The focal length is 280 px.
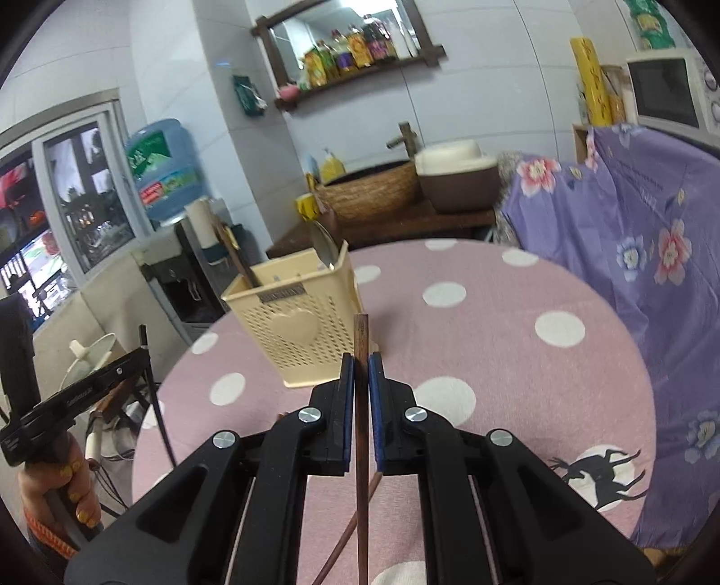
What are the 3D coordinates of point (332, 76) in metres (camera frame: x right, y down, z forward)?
(-0.117, -0.881, 0.884)

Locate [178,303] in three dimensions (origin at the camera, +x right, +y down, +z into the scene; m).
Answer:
(-0.790, 0.055, 1.012)

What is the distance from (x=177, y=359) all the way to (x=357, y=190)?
41.55 inches

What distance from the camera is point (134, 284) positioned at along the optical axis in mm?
870

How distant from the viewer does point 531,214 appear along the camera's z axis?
606mm

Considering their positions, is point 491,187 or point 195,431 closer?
point 195,431

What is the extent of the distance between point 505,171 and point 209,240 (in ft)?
3.279

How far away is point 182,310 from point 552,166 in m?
1.441

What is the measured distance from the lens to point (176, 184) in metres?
0.793

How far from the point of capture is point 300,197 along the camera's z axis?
1.182m

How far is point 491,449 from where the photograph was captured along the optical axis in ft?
0.200

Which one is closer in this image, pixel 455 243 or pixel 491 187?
pixel 455 243

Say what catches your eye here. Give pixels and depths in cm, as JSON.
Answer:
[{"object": "brown wooden chopstick", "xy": [361, 342], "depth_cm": 12.1}]

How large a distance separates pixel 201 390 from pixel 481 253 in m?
0.572

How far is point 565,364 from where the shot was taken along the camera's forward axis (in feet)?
0.791

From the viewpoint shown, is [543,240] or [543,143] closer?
[543,240]

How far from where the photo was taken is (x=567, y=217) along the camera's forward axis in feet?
1.812

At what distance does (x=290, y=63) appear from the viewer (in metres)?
0.943
